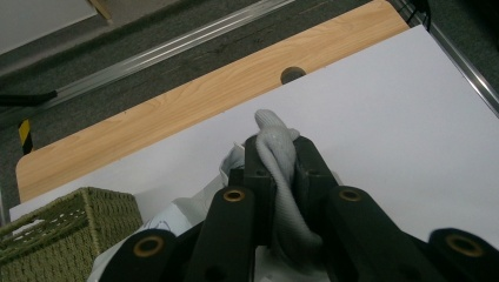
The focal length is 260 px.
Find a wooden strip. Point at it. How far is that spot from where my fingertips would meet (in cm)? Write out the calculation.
Where the fingertips would meet: pixel (271, 158), depth ≈ 11.4 cm
Wooden strip: pixel (200, 99), depth ≈ 48.1 cm
Ahead = object depth - fingertip depth = 48.1 - 11.4 = 36.7 cm
Right of the fingertips ≈ -10.2 cm
Down from the fingertips ≈ -8.6 cm
Distance = √(ahead² + right² + down²) = √(36.7² + (-10.2)² + (-8.6)²) = 39.0 cm
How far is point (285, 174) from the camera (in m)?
0.09
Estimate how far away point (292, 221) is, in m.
0.08
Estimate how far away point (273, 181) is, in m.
0.08
